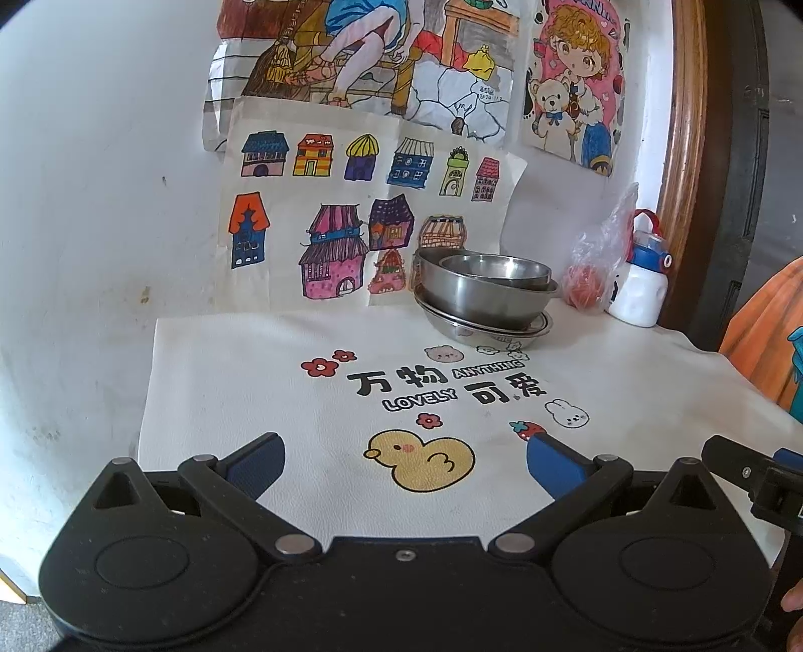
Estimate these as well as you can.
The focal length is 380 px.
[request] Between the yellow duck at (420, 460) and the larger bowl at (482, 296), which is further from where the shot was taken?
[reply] The larger bowl
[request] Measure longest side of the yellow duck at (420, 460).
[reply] 7.2 cm
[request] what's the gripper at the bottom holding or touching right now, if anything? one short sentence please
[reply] it isn't holding anything, there's nothing between its jaws.
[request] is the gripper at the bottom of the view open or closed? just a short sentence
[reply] the gripper is open, with its two jaws spread wide apart.
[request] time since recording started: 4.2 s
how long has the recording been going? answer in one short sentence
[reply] it's been going for 4.2 s.
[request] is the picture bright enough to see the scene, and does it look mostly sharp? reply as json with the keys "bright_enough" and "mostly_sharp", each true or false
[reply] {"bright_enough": true, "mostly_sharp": true}
